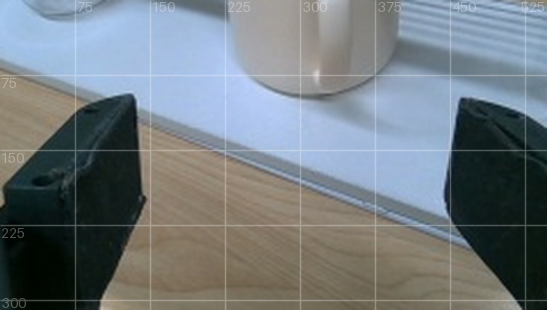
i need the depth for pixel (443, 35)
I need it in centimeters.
26 cm.
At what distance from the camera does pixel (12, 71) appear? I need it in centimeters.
29 cm.
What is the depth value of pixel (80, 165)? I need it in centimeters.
7 cm.
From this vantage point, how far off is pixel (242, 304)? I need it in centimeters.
20 cm.
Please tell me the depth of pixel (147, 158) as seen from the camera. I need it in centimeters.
25 cm.
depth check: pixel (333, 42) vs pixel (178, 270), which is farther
Pixel (178, 270).
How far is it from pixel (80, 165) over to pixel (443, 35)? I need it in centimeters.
23 cm.
